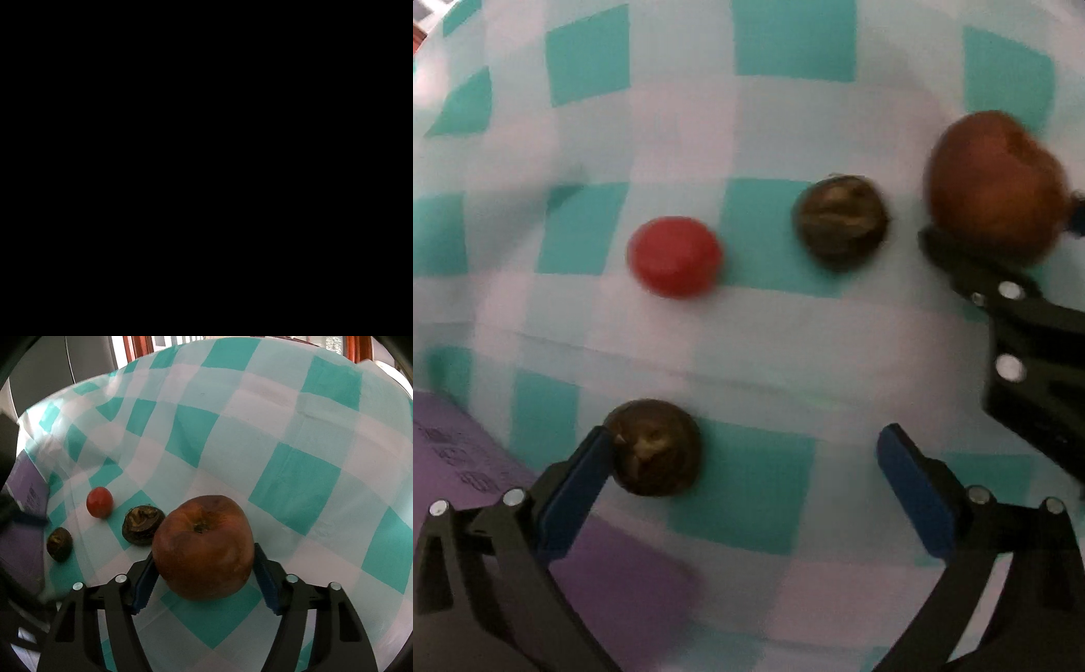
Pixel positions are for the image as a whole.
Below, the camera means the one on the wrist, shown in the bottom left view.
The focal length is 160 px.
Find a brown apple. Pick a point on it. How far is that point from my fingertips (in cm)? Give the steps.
Where the fingertips would meet: pixel (208, 552), depth ~ 12.9 cm
Brown apple: pixel (202, 550), depth ~ 7.3 cm
Ahead = object depth - fingertip depth = 7.3 - 12.9 = -5.6 cm
Right of the fingertips ~ -0.3 cm
Down from the fingertips ~ -1.6 cm
Straight-line distance = sqrt(ahead**2 + right**2 + down**2) = sqrt((-5.6)**2 + (-0.3)**2 + (-1.6)**2) = 5.8 cm
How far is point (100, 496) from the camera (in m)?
0.141
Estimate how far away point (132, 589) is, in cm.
6.5
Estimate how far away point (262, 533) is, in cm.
11.5
